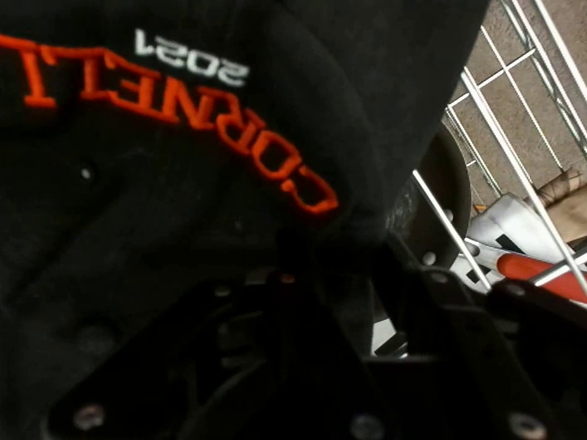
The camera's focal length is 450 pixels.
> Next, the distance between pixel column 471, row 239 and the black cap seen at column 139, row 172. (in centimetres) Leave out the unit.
38.4
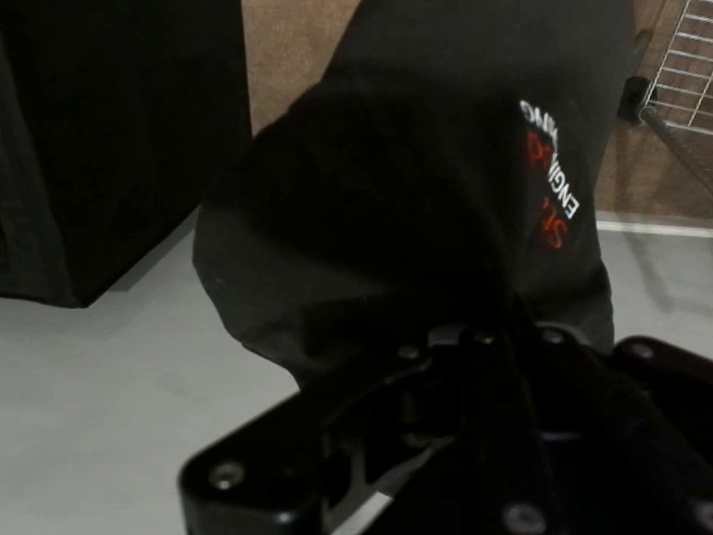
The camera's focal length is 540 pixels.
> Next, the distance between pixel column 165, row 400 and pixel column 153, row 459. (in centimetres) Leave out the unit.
10.3
